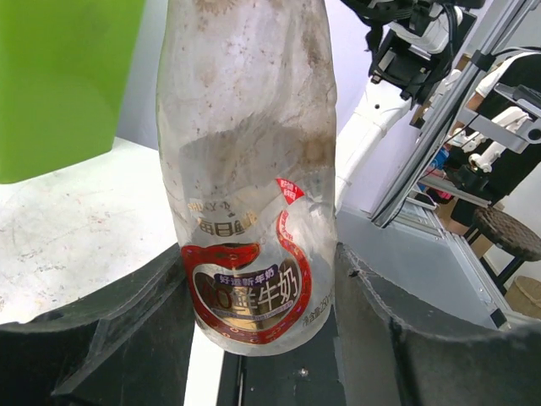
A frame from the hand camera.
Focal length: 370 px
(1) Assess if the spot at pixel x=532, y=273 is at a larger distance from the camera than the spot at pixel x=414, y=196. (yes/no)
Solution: yes
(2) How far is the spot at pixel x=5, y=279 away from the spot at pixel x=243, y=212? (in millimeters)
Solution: 443 mm
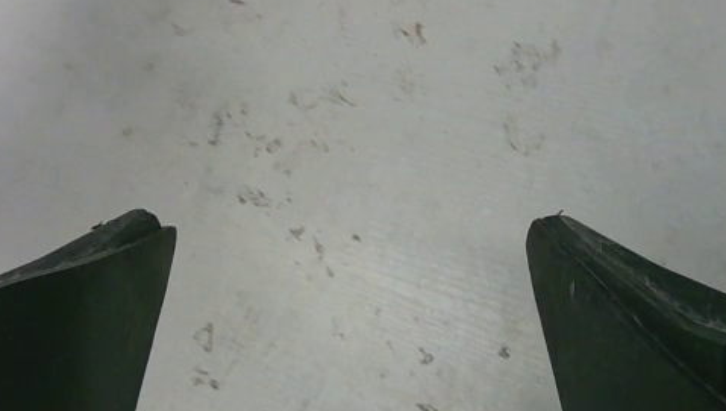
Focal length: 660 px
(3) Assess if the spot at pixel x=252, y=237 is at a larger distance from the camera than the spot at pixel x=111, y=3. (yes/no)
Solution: no
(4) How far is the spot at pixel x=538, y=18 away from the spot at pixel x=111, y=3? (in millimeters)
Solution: 290 mm
